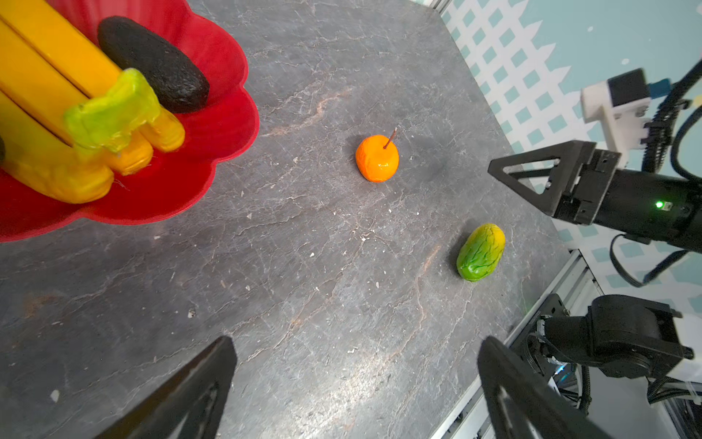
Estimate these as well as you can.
**Question:** Suppose the small orange at x=376, y=159 stays put and the glossy green-yellow oblong fruit at x=483, y=247 gets nudged toward it. Seen from the camera, does the glossy green-yellow oblong fruit at x=483, y=247 slide right or left?
A. right
B. left
**Answer:** B.

**Question:** If the items were listed from top to bottom as they appear in the image, would the glossy green-yellow oblong fruit at x=483, y=247 come before the small orange at x=376, y=159?
A. no
B. yes
**Answer:** A.

**Question:** Swinging the camera right or left: which one points it more at the red bowl at x=150, y=195?
A. right
B. left
**Answer:** B.

**Question:** One statement says the red bowl at x=150, y=195 is right of the image centre; another says it is left. Which should be accepted, the second or the first?
A. the second
B. the first
**Answer:** A.

**Question:** Which side of the photo, bottom or top, should a crop start from so that the glossy green-yellow oblong fruit at x=483, y=247 disappears before the small orange at x=376, y=159?
A. bottom
B. top
**Answer:** A.

**Question:** With left and right reversed by mistake, which of the glossy green-yellow oblong fruit at x=483, y=247 or the small orange at x=376, y=159 would be picked as 'the one on the left'?
A. the glossy green-yellow oblong fruit
B. the small orange
**Answer:** A.

